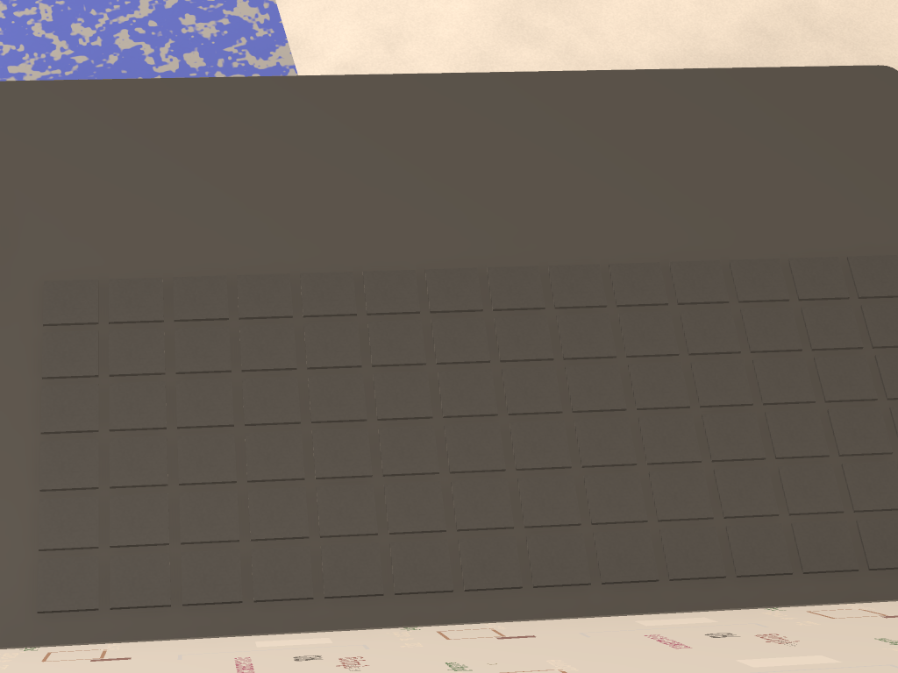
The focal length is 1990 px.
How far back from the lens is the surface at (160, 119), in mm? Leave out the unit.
635

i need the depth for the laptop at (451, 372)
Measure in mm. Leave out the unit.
584

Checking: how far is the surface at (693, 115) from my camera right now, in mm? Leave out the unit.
655

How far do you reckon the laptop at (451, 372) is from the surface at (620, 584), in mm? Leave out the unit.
82

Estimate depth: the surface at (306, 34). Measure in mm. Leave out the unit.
681

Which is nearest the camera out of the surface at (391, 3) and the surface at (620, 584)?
surface at (620, 584)

